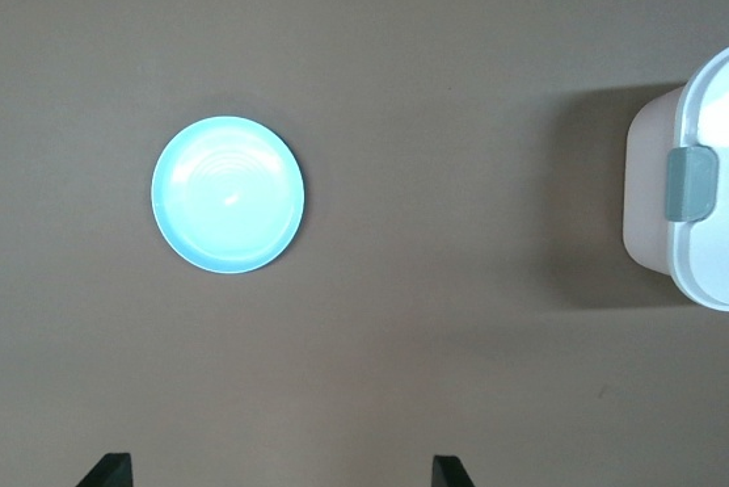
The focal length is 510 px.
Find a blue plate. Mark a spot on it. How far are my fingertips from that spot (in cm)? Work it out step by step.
Where the fingertips would meet: pixel (281, 484), depth ≈ 16.4 cm
Blue plate: pixel (226, 180), depth ≈ 61.2 cm
Forward = object depth - fingertip depth = 61.2 - 16.4 = 44.8 cm
Right of the fingertips ≈ -9.5 cm
Down from the fingertips ≈ -19.6 cm
Straight-line distance = sqrt(forward^2 + right^2 + down^2) = sqrt(44.8^2 + (-9.5)^2 + (-19.6)^2) = 49.8 cm
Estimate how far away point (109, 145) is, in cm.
61.9
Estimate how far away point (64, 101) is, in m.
0.612
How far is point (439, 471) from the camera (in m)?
0.141
